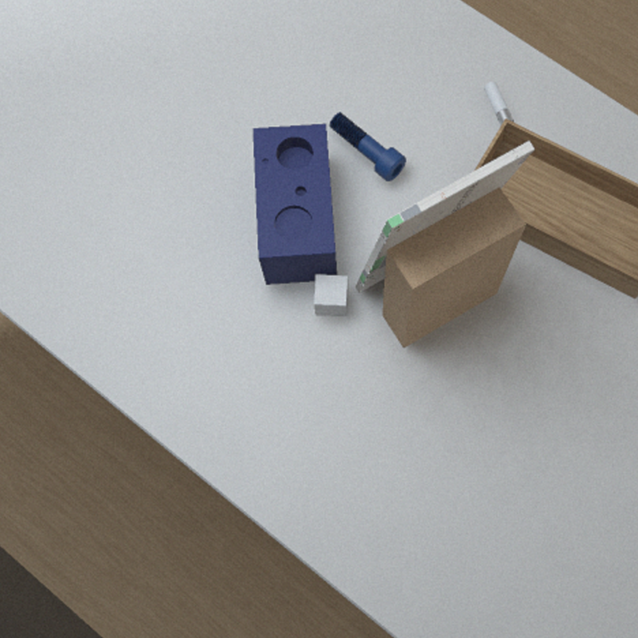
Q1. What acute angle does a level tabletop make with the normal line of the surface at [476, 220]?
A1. 90°.

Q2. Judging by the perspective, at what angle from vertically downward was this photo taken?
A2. 20°.

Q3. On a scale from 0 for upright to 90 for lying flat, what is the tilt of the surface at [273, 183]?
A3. 90°.

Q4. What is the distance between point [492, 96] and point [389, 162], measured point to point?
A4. 14 centimeters.

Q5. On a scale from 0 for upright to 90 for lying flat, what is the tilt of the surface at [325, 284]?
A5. 90°.

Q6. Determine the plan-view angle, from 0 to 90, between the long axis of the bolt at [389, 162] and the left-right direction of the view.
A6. 44°.

